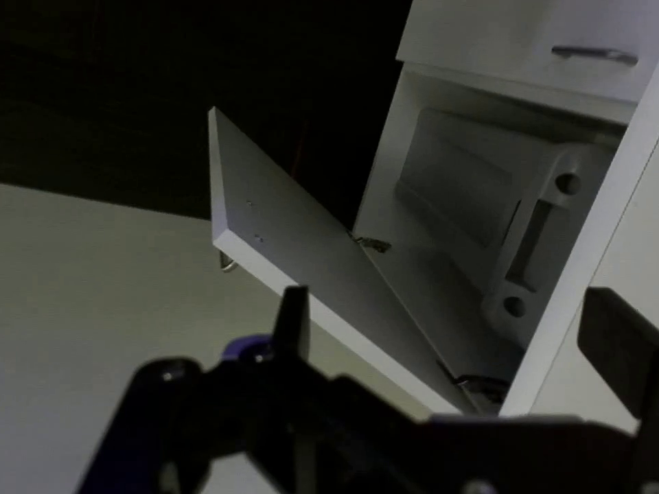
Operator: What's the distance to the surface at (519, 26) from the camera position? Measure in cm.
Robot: 69.6 centimeters
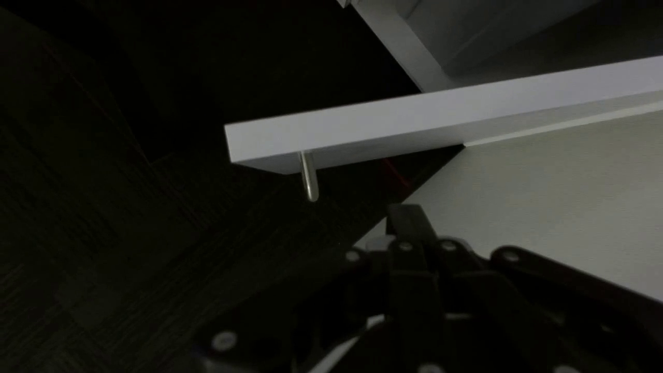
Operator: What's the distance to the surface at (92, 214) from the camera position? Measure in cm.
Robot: 102.2 centimeters
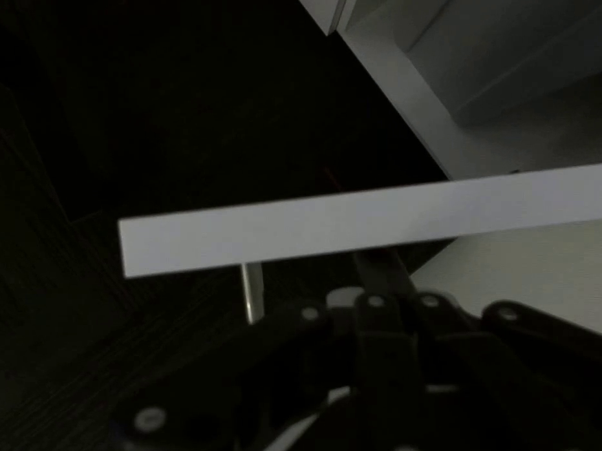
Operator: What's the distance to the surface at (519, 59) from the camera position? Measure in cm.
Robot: 65.7 centimeters
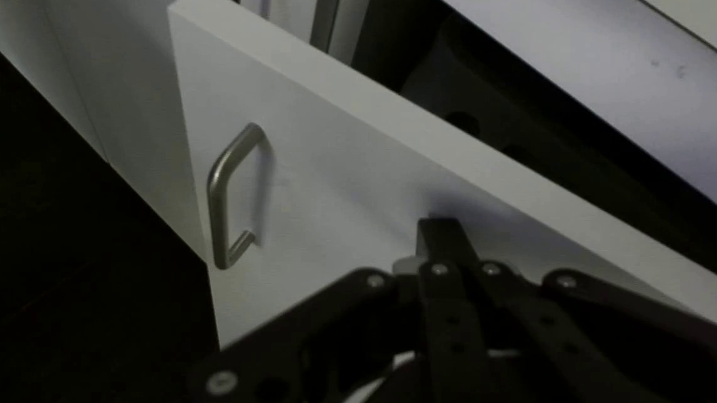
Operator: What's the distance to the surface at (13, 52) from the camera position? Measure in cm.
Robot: 85.5 centimeters
